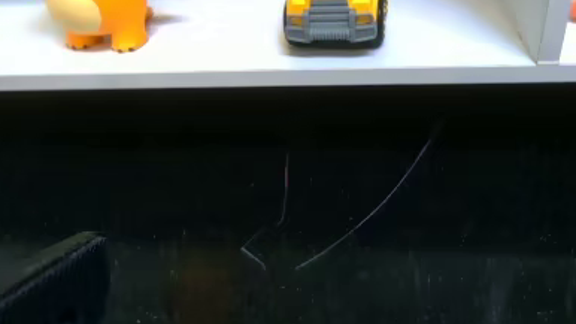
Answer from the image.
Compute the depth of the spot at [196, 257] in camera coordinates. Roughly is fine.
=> around 0.31 meters
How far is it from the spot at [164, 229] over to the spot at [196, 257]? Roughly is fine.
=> around 0.04 meters
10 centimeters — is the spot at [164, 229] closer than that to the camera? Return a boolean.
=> false
